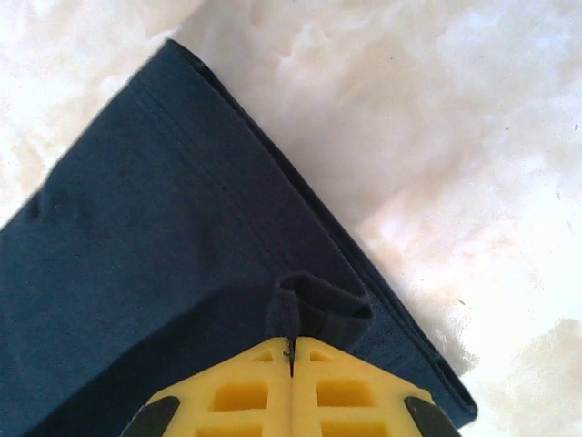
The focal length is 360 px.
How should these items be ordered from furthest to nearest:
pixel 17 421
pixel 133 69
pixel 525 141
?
pixel 17 421 → pixel 133 69 → pixel 525 141

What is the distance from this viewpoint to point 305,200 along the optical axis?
14.5 cm

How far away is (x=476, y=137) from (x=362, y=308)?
0.255ft

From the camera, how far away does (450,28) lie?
131mm

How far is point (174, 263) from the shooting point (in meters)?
0.15

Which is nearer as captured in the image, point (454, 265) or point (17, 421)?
point (454, 265)

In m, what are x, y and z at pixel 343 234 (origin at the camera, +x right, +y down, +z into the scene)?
(0.021, 0.005, 0.143)

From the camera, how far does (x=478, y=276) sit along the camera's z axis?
138 millimetres

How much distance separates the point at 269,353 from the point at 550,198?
0.12 metres

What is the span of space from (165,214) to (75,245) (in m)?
0.05

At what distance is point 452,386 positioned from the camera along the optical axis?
13.8 centimetres

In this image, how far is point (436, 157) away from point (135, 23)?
13.7 cm

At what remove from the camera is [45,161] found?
166 millimetres

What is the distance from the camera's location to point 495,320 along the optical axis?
13.8 cm

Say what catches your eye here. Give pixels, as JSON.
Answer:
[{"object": "small bunched hem", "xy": [319, 309]}]

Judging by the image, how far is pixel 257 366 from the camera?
0.07 m

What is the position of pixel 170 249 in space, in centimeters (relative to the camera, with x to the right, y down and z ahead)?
(-5.1, 1.2, 15.2)

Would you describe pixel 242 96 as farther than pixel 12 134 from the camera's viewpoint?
No
